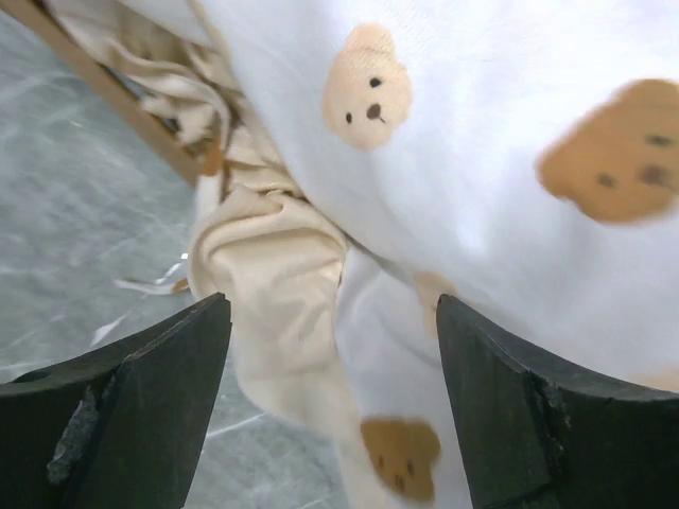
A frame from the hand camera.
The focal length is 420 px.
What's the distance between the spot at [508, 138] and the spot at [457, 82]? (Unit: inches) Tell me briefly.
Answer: ~0.9 inches
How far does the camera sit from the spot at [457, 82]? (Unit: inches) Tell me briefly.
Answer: I'd say 4.8 inches.
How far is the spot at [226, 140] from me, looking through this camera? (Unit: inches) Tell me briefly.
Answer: The depth is 8.0 inches.
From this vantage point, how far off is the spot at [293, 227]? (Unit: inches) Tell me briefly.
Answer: I'd say 7.2 inches.
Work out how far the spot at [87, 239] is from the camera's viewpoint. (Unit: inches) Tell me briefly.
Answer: The depth is 11.8 inches.
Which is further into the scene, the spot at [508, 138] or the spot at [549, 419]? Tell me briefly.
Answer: The spot at [508, 138], it's more distant.
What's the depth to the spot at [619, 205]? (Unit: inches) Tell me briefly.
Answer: 4.3 inches or so.
